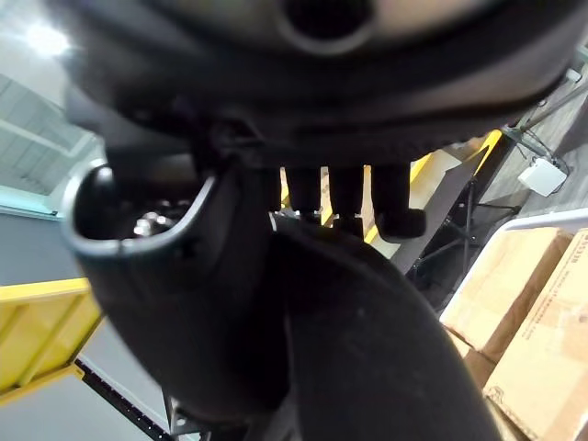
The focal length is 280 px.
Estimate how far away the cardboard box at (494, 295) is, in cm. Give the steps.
Actual span ≈ 20.8 cm
Opposite edges: (467, 341), (535, 229)
Apparent span = √((535 - 467)² + (341 - 229)²) = 131 px
Distance = focal length × actual span / apparent span = 280 × 20.8 / 131 = 44.5 cm
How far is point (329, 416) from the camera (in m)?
0.047
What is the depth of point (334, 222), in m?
0.124
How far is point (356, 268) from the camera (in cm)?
6.9
